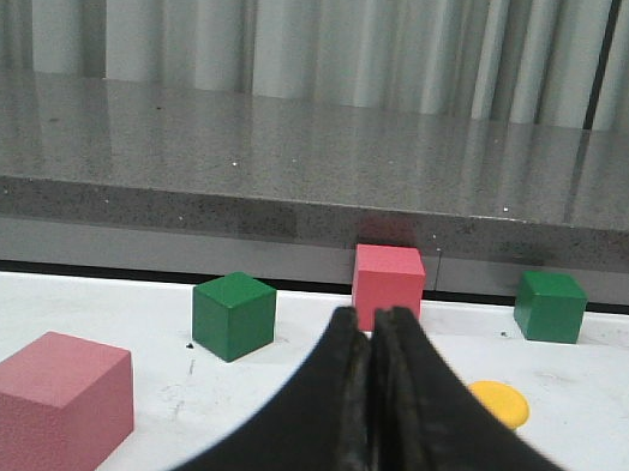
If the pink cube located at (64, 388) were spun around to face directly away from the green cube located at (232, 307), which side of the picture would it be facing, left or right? Left
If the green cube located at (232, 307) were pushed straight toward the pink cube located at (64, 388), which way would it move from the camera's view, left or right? Left
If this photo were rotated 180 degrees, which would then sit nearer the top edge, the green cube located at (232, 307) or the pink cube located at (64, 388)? The pink cube
